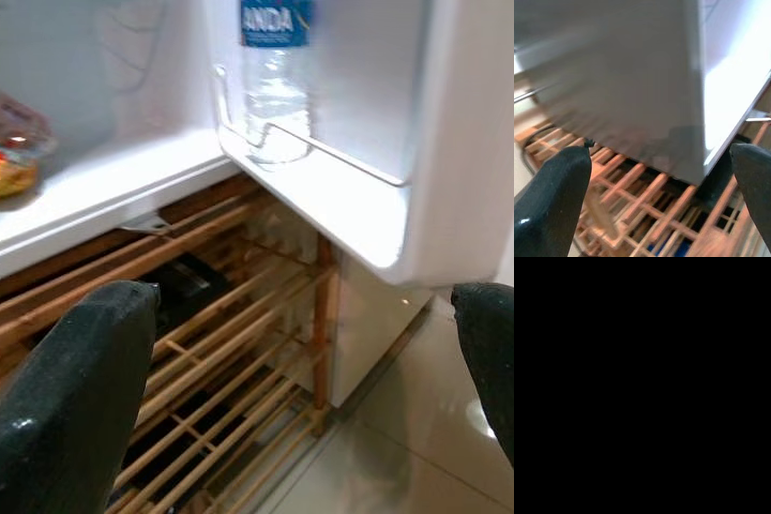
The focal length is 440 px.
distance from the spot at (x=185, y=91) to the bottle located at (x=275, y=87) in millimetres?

Roughly 253 mm

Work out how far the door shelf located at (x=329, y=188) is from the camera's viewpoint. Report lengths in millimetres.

Roughly 359 mm

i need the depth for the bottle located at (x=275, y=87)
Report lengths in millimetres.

Roughly 370 mm

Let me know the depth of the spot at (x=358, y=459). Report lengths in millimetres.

Roughly 867 mm

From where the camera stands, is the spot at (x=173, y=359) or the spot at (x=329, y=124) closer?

The spot at (x=329, y=124)

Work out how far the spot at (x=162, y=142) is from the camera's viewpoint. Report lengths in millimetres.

Roughly 570 mm

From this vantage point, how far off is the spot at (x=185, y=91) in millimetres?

Roughly 583 mm

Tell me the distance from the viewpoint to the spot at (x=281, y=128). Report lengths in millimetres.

Roughly 380 mm

